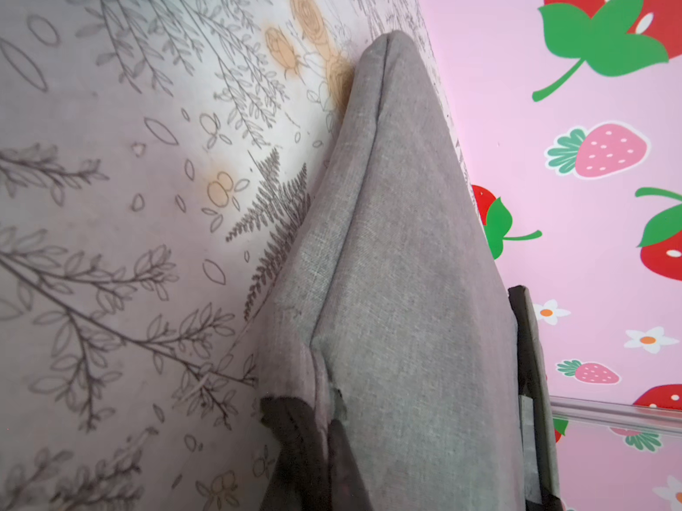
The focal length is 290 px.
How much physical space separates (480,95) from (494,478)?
400mm

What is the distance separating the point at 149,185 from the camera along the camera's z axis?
0.084 m

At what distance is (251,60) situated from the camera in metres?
0.125

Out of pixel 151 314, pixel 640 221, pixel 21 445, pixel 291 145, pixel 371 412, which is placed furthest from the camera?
pixel 640 221

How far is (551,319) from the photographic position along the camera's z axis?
579mm

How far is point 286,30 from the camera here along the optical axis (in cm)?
14.6

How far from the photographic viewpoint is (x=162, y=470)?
7.5 cm

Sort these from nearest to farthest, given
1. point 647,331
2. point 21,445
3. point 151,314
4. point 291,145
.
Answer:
point 21,445, point 151,314, point 291,145, point 647,331

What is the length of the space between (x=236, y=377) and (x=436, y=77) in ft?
1.271

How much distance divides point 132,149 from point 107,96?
0.014 metres

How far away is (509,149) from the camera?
429 mm

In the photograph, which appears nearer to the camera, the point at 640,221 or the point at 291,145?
the point at 291,145

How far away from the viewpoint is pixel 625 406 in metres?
0.632

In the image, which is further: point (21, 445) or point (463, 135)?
point (463, 135)

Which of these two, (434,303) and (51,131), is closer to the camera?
(51,131)

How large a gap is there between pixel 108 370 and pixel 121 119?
0.214 ft

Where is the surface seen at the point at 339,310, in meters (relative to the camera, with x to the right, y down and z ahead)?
(-0.001, 0.018, 0.104)

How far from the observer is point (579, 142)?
398 millimetres

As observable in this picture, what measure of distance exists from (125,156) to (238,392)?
0.077 m

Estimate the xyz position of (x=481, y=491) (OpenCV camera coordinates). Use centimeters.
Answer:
(7.0, 11.1, 15.0)

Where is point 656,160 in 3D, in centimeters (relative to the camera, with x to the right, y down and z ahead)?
(37.6, -10.6, 38.5)

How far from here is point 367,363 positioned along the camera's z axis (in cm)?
11.0

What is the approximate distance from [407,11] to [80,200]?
1.124ft
